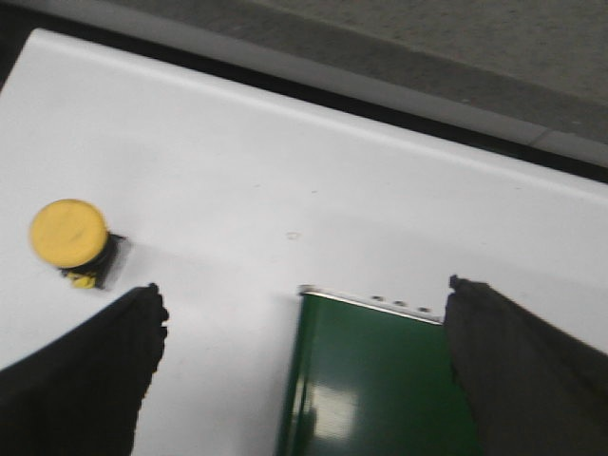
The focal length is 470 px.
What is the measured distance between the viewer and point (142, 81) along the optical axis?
370 millimetres

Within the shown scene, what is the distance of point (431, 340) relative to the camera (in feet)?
0.886

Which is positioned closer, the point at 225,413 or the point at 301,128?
the point at 225,413

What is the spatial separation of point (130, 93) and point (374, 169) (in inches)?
7.87

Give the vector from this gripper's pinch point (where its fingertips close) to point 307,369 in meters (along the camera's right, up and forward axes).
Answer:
(0.002, -0.053, 0.136)

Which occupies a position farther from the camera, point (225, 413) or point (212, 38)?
point (212, 38)

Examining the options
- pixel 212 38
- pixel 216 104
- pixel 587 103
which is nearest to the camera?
pixel 587 103

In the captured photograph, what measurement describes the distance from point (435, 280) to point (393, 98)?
5.77 inches

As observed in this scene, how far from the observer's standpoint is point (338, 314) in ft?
0.867

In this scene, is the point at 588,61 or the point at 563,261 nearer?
the point at 588,61

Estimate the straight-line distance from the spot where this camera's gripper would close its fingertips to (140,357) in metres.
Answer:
0.039

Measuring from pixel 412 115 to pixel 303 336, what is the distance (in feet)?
0.753

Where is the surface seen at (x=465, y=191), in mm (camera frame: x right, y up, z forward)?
(131, 14, 386)

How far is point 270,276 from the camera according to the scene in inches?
13.00

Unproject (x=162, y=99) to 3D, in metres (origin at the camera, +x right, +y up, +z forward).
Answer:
(-0.111, 0.086, 0.367)

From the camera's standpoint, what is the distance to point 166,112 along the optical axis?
364mm

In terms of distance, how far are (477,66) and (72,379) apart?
0.998ft

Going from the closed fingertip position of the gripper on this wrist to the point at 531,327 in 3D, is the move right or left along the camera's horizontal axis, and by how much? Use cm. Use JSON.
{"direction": "right", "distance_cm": 4.2}

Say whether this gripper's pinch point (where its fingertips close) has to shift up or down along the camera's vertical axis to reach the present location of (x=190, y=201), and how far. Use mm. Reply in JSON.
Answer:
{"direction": "up", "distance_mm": 38}

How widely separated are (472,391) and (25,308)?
29.0 cm

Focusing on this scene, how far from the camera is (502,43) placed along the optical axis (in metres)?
0.319

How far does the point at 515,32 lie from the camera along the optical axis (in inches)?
12.80

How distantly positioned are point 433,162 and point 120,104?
0.253 metres

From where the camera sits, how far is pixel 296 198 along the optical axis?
0.357 m

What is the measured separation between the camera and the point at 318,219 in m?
0.353

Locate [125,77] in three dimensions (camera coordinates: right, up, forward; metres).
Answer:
(-0.140, 0.103, 0.369)

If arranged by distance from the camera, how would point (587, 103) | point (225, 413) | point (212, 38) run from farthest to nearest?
point (212, 38) → point (587, 103) → point (225, 413)
